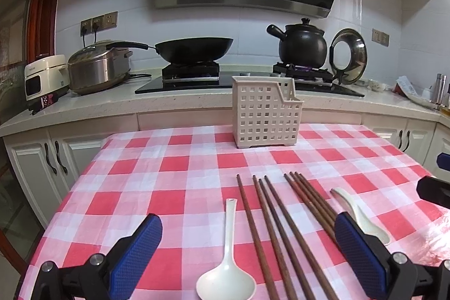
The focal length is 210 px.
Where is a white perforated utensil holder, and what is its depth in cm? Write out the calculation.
Location: (266, 107)
Endpoints: (233, 112), (301, 112)
Apparent size = 301 - 233 = 68 px
True size ≈ 14.8 cm
Distance from the camera = focal length * true size / apparent size = 210 * 14.8 / 68 = 45.7 cm
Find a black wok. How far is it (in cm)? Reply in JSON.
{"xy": [184, 51], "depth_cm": 62.6}
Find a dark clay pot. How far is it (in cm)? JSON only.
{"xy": [302, 45], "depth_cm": 71.3}
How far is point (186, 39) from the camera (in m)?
0.58
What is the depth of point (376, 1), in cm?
91.8
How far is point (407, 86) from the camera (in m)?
1.00
